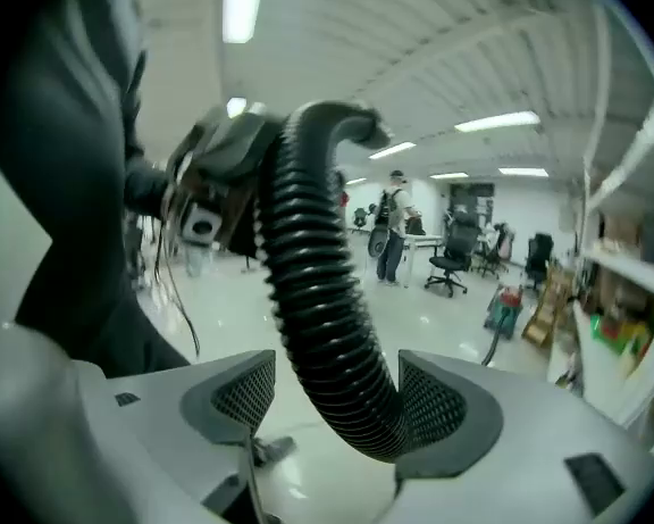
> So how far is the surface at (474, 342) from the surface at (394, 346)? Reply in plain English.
I get 2.7 feet.
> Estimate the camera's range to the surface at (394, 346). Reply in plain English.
It's 4.3 feet away.
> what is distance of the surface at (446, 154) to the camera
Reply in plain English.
The surface at (446, 154) sits about 12.2 feet away.
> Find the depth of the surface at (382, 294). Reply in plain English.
Close to 7.3 feet.
